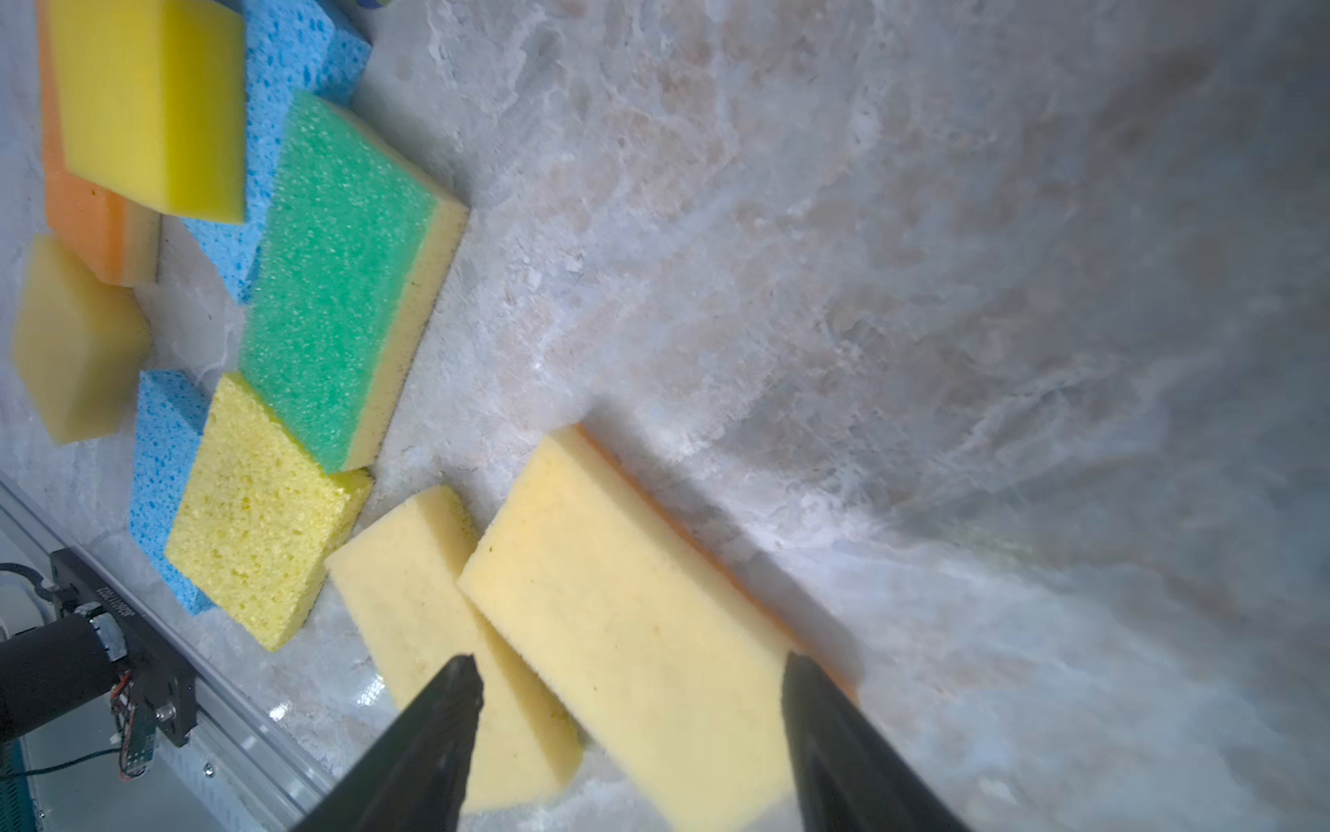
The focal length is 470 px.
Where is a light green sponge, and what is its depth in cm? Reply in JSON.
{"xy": [362, 235], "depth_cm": 15.9}
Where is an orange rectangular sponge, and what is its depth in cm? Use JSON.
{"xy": [104, 227], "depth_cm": 23.4}
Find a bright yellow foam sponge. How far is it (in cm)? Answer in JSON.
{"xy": [149, 59], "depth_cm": 15.9}
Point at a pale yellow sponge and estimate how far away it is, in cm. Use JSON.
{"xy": [265, 515], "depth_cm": 21.6}
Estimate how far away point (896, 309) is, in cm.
11.6
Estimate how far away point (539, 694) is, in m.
0.176
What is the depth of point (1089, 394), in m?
0.103
